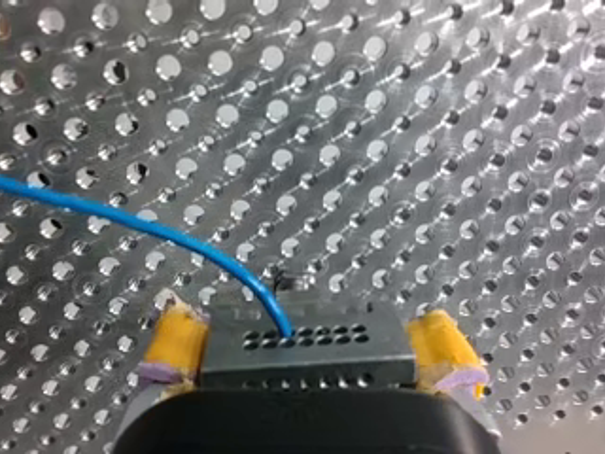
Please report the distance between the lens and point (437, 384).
0.115 meters.

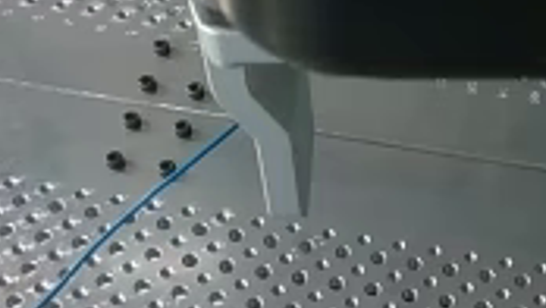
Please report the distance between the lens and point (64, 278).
0.480 meters.

